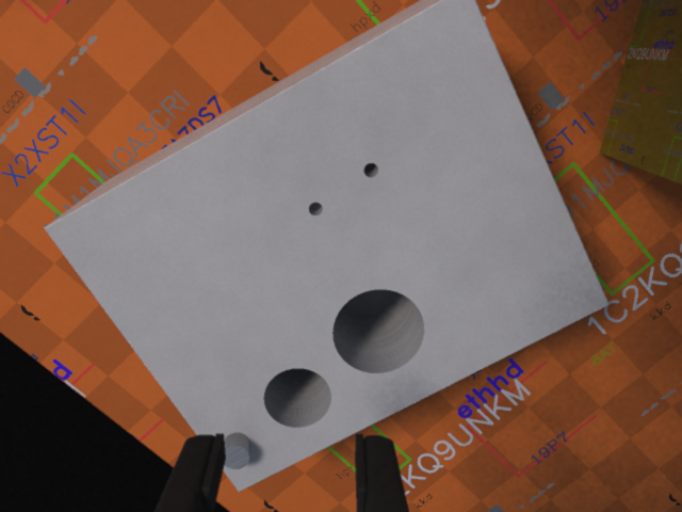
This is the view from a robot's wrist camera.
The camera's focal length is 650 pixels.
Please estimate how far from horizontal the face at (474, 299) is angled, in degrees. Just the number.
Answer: 0
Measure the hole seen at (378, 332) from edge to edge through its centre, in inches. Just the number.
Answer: 1.4
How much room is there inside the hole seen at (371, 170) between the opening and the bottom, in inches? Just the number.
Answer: 0.4
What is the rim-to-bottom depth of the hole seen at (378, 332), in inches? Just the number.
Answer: 2.2
